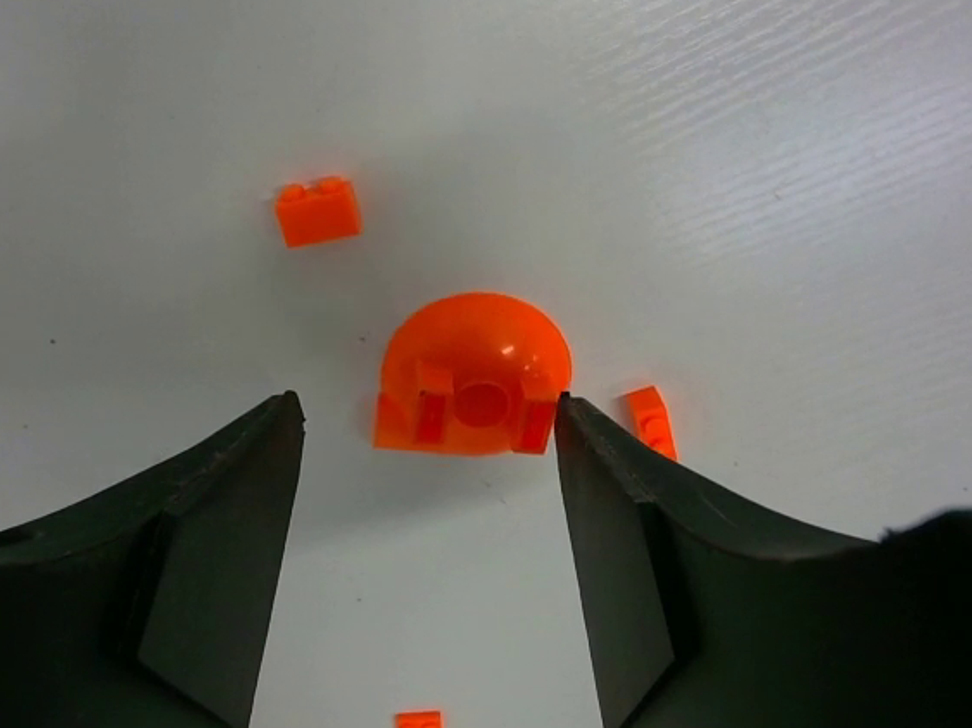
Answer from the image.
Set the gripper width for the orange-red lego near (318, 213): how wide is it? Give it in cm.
1.2 cm
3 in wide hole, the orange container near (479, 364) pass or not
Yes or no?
yes
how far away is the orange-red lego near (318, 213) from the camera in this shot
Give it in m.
0.139 m
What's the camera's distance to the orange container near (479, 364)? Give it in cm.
15.2 cm
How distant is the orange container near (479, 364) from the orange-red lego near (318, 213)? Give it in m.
0.048 m
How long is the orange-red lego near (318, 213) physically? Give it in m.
0.016 m
